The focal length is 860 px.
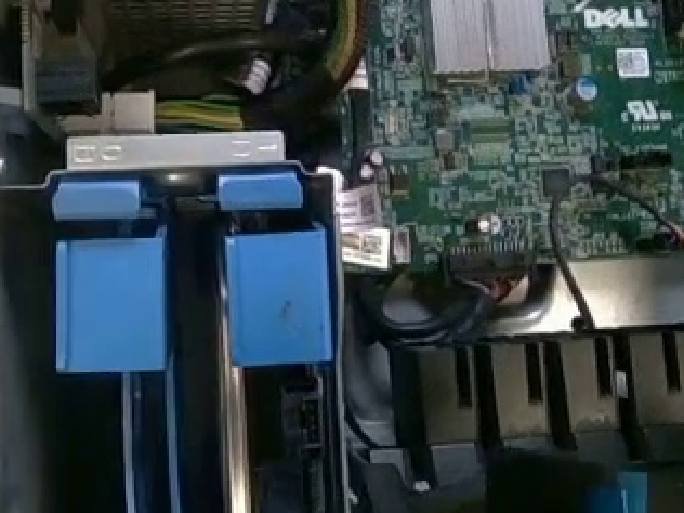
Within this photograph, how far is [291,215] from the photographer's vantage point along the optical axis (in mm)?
177

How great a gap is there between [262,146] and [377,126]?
0.15 m

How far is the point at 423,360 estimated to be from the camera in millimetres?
239

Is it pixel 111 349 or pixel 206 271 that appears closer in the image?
pixel 111 349

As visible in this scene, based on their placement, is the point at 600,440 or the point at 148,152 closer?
the point at 148,152

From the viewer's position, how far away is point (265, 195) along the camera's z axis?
0.552ft

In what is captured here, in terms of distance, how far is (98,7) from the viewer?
0.23 metres

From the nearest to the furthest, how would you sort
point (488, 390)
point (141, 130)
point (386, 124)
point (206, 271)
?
point (206, 271) < point (141, 130) < point (488, 390) < point (386, 124)

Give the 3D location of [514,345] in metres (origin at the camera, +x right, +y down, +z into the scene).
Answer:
(0.047, 0.024, 0.245)

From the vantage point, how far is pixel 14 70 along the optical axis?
17.1 centimetres

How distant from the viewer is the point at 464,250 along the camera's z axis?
31.5 cm

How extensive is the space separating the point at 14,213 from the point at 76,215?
0.01 metres

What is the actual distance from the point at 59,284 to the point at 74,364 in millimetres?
16

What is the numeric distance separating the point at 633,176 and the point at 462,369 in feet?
0.43

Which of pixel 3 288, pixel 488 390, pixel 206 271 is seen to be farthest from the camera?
pixel 488 390

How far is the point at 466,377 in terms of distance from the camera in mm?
242

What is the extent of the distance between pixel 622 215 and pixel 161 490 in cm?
20.6

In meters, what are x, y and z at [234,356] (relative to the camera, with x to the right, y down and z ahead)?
(-0.021, 0.019, 0.171)

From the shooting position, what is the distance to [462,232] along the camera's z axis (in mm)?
318

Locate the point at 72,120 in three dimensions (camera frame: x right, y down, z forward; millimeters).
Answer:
(-68, -34, 209)

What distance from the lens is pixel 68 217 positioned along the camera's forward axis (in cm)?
16.2

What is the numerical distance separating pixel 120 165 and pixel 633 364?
0.515 ft

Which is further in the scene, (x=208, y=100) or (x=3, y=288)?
(x=208, y=100)
